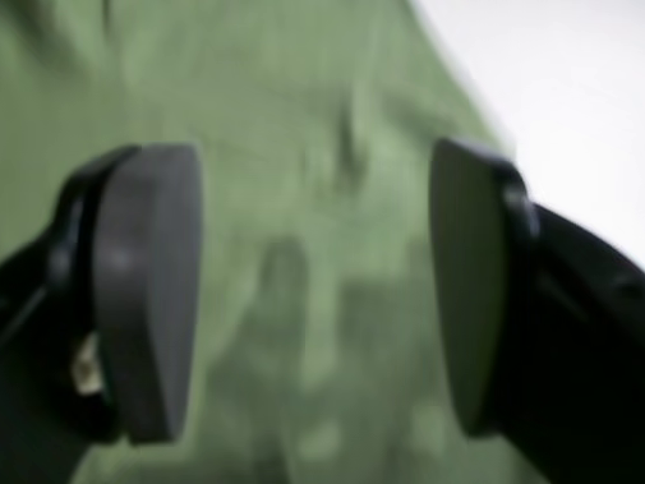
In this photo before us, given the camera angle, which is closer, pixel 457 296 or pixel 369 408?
pixel 457 296

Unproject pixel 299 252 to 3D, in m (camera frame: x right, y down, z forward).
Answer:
(-0.009, 0.004, 0.265)

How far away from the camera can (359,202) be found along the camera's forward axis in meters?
0.273

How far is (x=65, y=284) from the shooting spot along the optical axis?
8.4 cm

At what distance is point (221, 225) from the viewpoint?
0.265m

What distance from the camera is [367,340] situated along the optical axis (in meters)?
0.261

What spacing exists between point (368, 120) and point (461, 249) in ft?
0.620

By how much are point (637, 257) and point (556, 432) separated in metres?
0.232

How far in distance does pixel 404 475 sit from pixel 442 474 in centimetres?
1.4

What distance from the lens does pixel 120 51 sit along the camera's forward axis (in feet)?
0.922

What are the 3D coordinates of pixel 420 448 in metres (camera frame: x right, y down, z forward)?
(0.035, 0.074, 0.256)

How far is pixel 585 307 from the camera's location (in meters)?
0.078

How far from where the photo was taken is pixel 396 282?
26.6 cm

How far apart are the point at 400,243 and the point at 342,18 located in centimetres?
10.2

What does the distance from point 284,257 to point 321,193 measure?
0.097 feet

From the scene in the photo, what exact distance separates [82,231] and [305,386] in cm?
17.6

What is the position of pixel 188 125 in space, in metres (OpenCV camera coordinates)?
(-0.053, -0.046, 0.275)

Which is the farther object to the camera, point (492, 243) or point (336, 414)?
point (336, 414)

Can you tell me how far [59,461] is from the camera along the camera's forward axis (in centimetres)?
8.6

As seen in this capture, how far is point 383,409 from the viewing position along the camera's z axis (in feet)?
0.843

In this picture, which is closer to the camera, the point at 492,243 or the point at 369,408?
the point at 492,243
